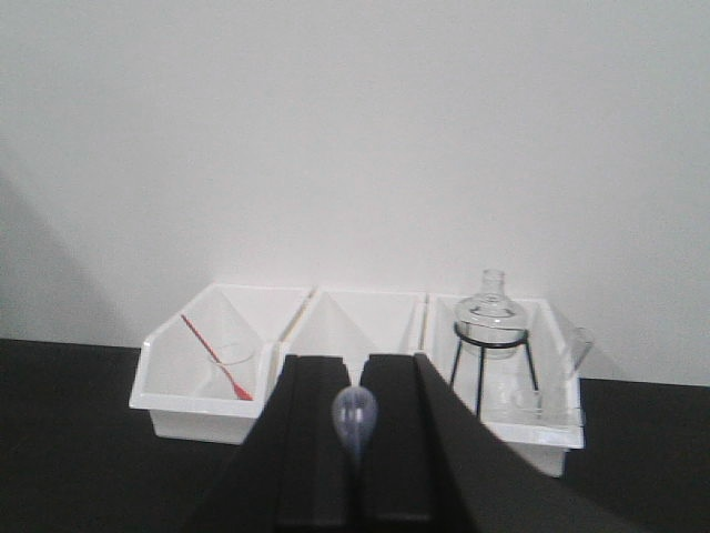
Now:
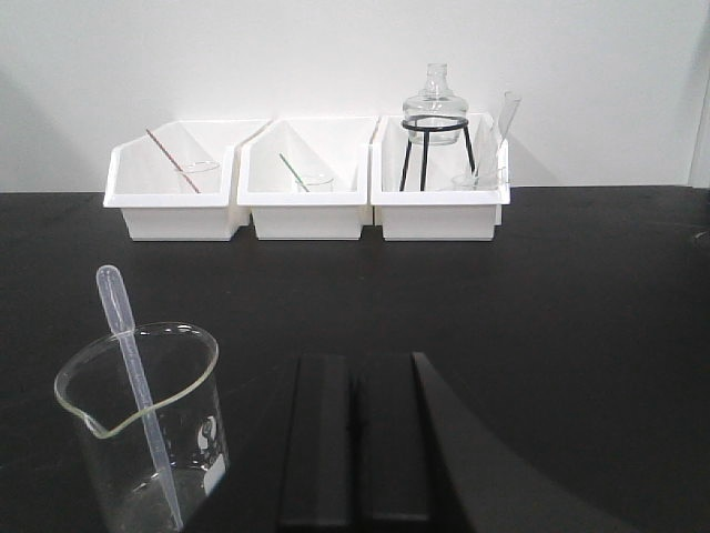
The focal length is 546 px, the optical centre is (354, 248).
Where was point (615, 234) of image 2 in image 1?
[701, 478]
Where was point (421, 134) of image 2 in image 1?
[476, 348]
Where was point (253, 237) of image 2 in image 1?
hidden
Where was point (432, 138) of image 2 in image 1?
[489, 353]
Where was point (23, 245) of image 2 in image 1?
[43, 436]
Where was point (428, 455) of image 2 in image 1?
on the gripper
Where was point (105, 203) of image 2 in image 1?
[132, 403]
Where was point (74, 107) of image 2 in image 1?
[115, 265]
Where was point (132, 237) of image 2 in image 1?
[158, 434]
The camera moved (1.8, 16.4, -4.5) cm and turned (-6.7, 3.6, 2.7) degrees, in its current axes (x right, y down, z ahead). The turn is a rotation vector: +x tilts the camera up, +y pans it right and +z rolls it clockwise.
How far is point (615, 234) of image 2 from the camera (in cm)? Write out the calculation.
Same point in image 1: (701, 478)
Lens distortion: small
Without the rotation = (701, 478) rotated by (6.7, -3.6, -2.7) degrees = (651, 385)
Parallax in y = 385 - 234 = 151 px
Pixels from centre = 385 - 248 = 137 px
Depth = (focal length * move down - pixels from centre * move ahead) / parallax = (546 * 16.4 - 137 * (-4.5)) / 151 = (8954.4 - (-616.5)) / 151 = 9570.9 / 151 = 63.4 cm
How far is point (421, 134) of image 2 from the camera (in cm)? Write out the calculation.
Same point in image 1: (476, 348)
Lens distortion: small
Without the rotation = (476, 348) rotated by (6.7, -3.6, -2.7) degrees = (442, 277)
Parallax in y = 277 - 134 = 143 px
Pixels from centre = 277 - 248 = 29 px
Depth = (focal length * move down - pixels from centre * move ahead) / parallax = (546 * 16.4 - 29 * (-4.5)) / 143 = (8954.4 - (-130.5)) / 143 = 9084.9 / 143 = 63.5 cm
